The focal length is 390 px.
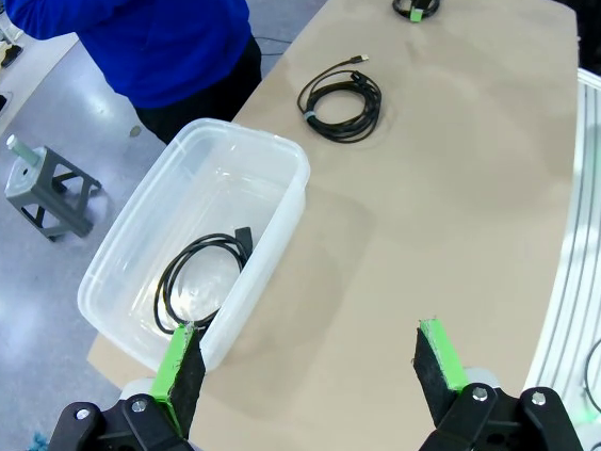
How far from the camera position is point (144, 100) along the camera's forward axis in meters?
0.803

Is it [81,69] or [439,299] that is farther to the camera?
[81,69]

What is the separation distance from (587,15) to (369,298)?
1.896 m

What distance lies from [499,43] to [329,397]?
0.756m

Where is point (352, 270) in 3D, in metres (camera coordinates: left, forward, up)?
(-0.071, 0.530, -0.062)

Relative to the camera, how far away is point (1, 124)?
2.474 metres

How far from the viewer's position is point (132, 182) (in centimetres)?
186.4

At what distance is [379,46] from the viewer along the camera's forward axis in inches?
28.48

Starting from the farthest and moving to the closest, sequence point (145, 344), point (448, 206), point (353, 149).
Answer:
point (353, 149) → point (448, 206) → point (145, 344)

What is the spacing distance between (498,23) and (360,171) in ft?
1.734

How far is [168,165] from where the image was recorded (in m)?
0.537

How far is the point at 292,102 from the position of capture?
2.260 feet

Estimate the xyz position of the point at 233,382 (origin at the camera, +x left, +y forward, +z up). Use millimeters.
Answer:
(90, 487, -210)

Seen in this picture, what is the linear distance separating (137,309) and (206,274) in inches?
4.76

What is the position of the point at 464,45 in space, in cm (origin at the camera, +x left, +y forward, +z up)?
(-33.8, 69.5, 37.7)

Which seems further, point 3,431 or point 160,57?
point 3,431

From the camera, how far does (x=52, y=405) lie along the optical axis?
4.632 feet

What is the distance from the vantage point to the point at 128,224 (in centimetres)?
50.2

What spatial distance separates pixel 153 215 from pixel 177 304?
134mm

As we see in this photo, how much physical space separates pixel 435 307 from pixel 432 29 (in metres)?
0.596

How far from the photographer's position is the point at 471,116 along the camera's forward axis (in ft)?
2.004

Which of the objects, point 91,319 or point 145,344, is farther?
point 145,344

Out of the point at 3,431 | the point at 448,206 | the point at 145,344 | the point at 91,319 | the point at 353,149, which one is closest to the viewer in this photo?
the point at 91,319
